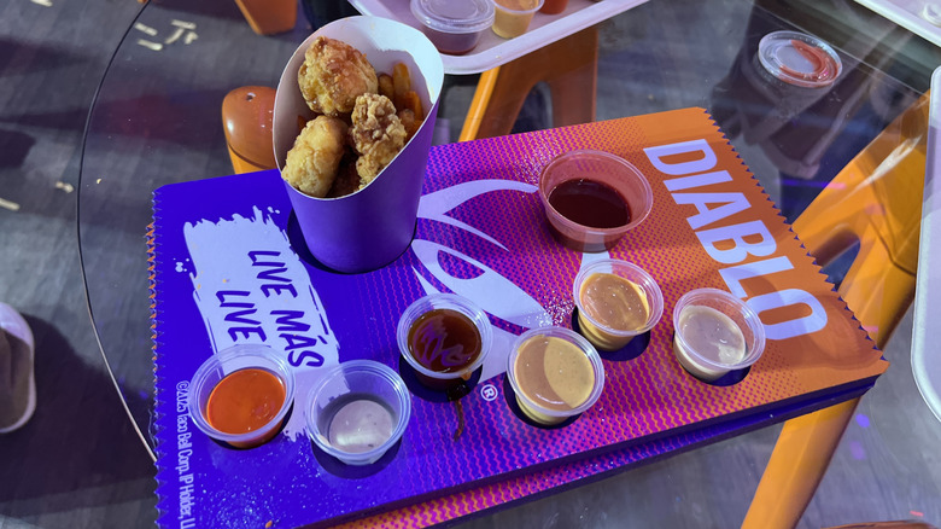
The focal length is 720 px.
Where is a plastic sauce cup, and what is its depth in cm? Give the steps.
Location: (598, 178)
Opposite edges: (539, 197), (653, 197)
Size in pixels = 653 − 539 = 114 px
Real size ≈ 7.2 cm
Distance from the camera = focal length × real size / size in pixels = 720 × 7.2 / 114 = 45.5 cm
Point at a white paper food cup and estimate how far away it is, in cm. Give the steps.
Location: (398, 184)
Opposite edges: (350, 271), (379, 17)
Size in pixels = √((379 − 350)² + (271 − 17)²) = 256 px
Real size ≈ 13.3 cm
Distance from the camera = focal length × real size / size in pixels = 720 × 13.3 / 256 = 37.4 cm
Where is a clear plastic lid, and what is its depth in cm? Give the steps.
Location: (799, 59)
Opposite edges: (758, 46), (840, 71)
Size in pixels = √((840 − 758)² + (71 − 46)²) = 86 px
Real size ≈ 7.0 cm
Distance from the camera = focal length × real size / size in pixels = 720 × 7.0 / 86 = 58.6 cm
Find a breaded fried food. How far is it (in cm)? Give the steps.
Location: (375, 134)
Opposite edges: (372, 180), (378, 94)
Size in pixels = √((378 − 372)² + (180 − 94)²) = 86 px
Real size ≈ 4.2 cm
Distance from the camera = focal length × real size / size in pixels = 720 × 4.2 / 86 = 35.2 cm
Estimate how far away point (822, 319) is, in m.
0.435
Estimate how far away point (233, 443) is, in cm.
35.4
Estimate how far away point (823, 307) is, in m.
0.441
